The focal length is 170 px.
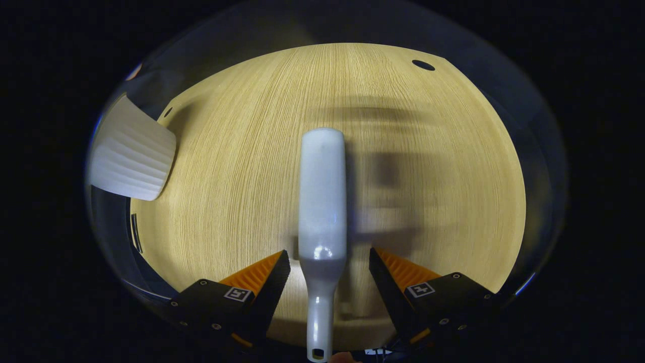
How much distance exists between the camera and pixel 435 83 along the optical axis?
0.191 meters

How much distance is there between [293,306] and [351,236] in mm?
121

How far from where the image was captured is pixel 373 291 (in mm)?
131

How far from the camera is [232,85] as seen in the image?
254 millimetres

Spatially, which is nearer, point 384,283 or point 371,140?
point 384,283

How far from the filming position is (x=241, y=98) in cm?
23.0

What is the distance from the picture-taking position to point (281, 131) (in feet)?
0.631

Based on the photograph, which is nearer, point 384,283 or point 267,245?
point 384,283

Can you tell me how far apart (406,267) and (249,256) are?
16.0 centimetres

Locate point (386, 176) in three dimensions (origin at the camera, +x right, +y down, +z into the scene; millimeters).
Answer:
(67, -11, 162)

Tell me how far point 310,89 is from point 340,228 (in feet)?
0.743

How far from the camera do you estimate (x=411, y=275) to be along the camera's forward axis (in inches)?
3.23

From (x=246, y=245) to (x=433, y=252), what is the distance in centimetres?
20.9

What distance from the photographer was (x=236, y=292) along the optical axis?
0.062 m

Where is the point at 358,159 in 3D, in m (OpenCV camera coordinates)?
(0.038, -0.032, 0.170)

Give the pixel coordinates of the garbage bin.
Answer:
(132, 156)

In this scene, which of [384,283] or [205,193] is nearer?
[384,283]

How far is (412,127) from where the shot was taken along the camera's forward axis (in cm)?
17.2

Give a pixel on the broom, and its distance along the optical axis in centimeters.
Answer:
(322,201), 12.7 centimeters

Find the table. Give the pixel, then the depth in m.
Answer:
(242, 176), 0.180 m
